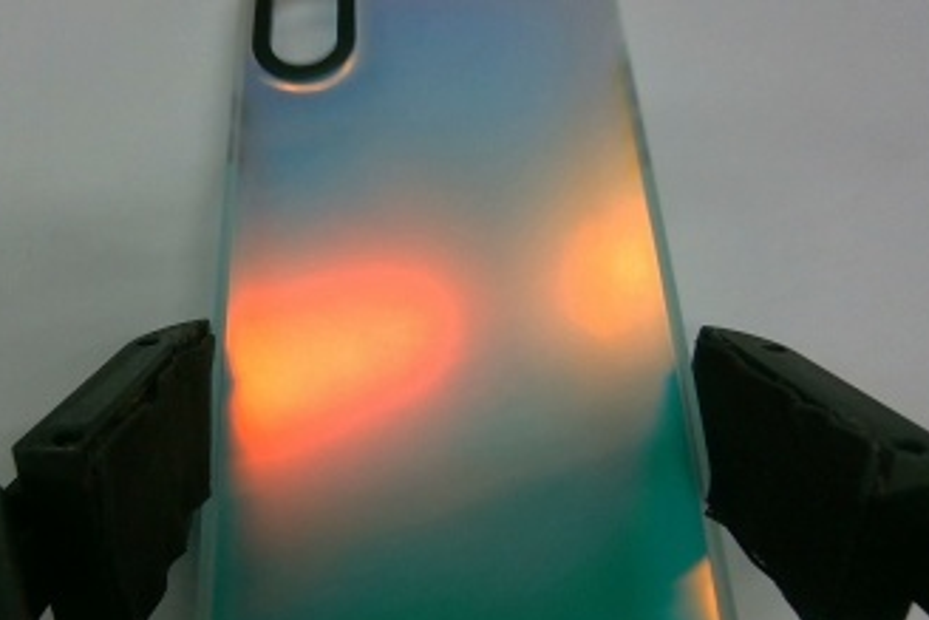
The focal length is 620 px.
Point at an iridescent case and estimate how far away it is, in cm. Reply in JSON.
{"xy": [457, 536], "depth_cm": 8.8}
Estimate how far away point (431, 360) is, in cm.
9.5
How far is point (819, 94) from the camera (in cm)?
12.9
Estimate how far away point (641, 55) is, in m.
0.13
